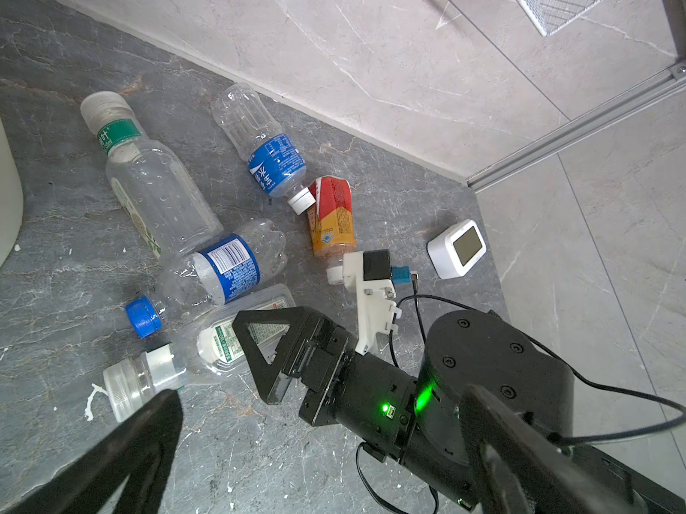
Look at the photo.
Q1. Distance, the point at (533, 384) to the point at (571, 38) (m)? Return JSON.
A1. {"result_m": 0.559}

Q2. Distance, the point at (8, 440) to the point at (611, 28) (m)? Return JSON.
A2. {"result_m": 0.834}

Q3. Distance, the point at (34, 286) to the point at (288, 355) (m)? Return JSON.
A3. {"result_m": 0.218}

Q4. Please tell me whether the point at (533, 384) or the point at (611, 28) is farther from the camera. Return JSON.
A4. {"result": "point at (611, 28)"}

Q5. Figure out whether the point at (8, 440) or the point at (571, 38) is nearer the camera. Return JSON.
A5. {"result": "point at (8, 440)"}

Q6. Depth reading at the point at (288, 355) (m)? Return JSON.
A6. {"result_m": 0.203}

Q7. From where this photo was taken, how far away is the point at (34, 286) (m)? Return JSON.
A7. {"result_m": 0.217}

